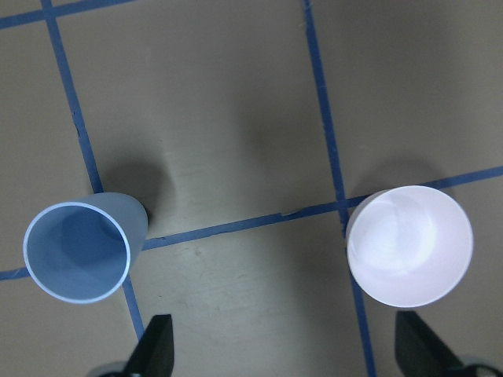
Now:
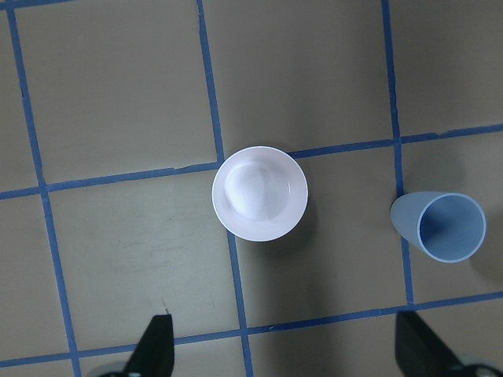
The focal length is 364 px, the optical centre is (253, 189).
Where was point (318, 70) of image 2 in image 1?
[469, 70]
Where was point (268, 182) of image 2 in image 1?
[405, 222]
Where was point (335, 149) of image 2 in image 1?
[489, 172]
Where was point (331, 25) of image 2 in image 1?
[485, 7]
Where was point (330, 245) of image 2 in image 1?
[481, 292]
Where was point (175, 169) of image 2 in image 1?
[283, 215]
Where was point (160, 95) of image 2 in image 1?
[260, 120]
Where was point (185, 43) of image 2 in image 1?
[290, 47]
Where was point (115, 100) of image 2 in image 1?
[201, 131]
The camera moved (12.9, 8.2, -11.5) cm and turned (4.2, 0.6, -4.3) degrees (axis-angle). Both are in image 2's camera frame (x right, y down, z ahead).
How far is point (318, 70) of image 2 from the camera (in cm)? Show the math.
In image 1: (469, 70)
Lens distortion: small
Without the rotation = (469, 70) rotated by (-4.2, -0.6, 4.3) degrees = (467, 115)
Shift in x = 467 - 318 = 149 px
Pixels from centre = 467 - 253 = 214 px
Depth = (focal length × move right - pixels from centre × move ahead) / shift = (364 × 12.9 - 214 × (-11.5)) / 149 = (4695.6 - (-2461)) / 149 = 7156.6 / 149 = 48.0 cm
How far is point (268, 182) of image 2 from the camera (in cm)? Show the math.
In image 1: (405, 222)
Lens distortion: small
Without the rotation = (405, 222) rotated by (-4.2, -0.6, 4.3) degrees = (398, 260)
Shift in x = 398 - 268 = 130 px
Pixels from centre = 398 - 253 = 145 px
Depth = (focal length × move right - pixels from centre × move ahead) / shift = (364 × 12.9 - 145 × (-11.5)) / 130 = (4695.6 - (-1667.5)) / 130 = 6363.1 / 130 = 48.9 cm
